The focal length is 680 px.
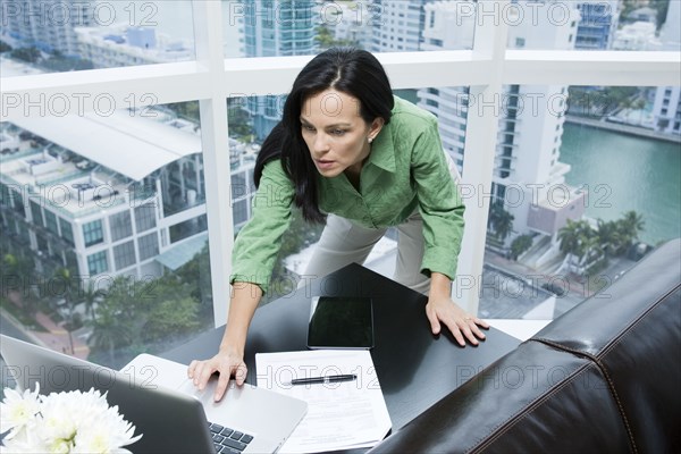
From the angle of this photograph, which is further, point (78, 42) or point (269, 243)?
point (78, 42)

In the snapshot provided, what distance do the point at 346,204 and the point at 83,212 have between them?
3.37 ft

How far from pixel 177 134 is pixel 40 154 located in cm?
46

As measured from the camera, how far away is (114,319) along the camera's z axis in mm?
2574

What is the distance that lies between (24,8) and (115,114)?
43cm

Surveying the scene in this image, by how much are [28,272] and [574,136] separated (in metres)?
2.17

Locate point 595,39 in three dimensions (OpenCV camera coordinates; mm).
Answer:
(988, -728, 2646)

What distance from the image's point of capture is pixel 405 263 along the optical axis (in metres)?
2.33

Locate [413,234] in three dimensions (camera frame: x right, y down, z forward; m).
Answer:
(0.24, 0.02, 2.28)

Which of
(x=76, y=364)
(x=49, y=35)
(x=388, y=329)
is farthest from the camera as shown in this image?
(x=49, y=35)

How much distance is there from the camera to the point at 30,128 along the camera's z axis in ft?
7.47

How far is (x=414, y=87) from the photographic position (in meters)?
2.48

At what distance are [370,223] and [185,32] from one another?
0.96m

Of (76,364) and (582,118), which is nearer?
(76,364)

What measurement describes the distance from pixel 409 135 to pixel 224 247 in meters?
0.96

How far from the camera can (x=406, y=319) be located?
1.57 metres

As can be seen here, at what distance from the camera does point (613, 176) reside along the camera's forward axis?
9.39ft

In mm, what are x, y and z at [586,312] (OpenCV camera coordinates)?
(405, 141, 1124)

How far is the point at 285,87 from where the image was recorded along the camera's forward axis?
2340 mm

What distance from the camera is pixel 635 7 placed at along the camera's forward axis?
8.55 feet

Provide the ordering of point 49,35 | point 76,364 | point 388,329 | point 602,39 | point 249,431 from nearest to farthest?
point 76,364 < point 249,431 < point 388,329 < point 49,35 < point 602,39

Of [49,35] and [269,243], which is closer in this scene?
[269,243]

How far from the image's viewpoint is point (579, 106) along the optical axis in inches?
109
